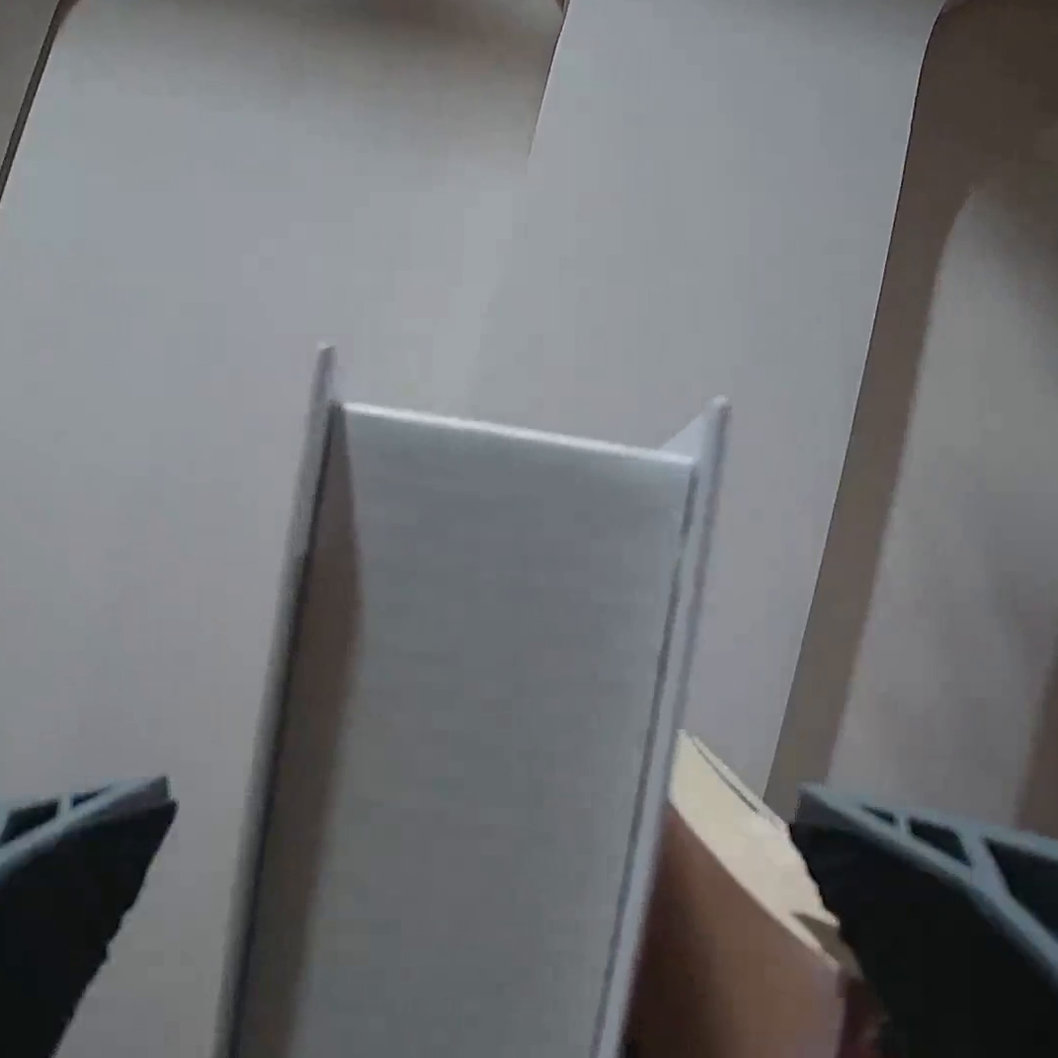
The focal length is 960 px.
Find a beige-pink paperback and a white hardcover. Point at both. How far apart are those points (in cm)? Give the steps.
Beige-pink paperback: at (750, 914), depth ~ 12.9 cm
White hardcover: at (464, 773), depth ~ 9.5 cm
Offset across the image ~ 4.8 cm
Depth offset = 12.9 - 9.5 = 3.4 cm
Total distance = sqrt(offset across the image**2 + depth offset**2) = sqrt(4.8**2 + 3.4**2) = 5.9 cm
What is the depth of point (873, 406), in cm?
143.2
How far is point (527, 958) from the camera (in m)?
0.094
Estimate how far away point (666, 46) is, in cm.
125.7
